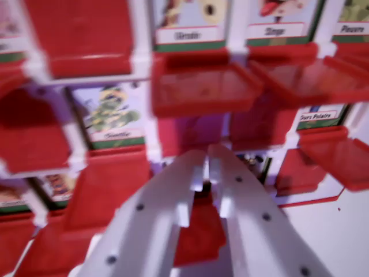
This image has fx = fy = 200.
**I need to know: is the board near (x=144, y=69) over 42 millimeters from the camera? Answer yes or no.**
Yes.

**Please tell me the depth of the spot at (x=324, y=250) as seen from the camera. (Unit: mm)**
Depth: 133 millimeters.

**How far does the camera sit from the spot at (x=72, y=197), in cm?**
The spot at (x=72, y=197) sits about 7.1 centimeters away.

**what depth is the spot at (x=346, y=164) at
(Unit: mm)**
Its depth is about 78 millimeters.

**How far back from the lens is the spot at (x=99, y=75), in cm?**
Roughly 6.5 centimeters from the viewpoint.

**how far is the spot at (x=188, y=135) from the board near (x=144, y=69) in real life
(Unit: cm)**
Just about 3.3 centimeters.

